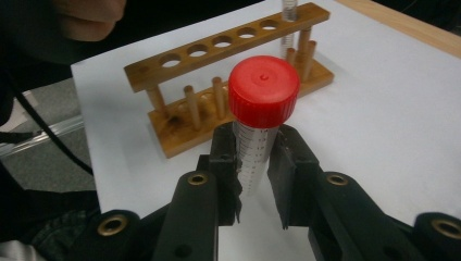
I'd like to know the width of the red cap. Give it in inches.
0.6
Quick one: depth of the red cap in inches?
2.2
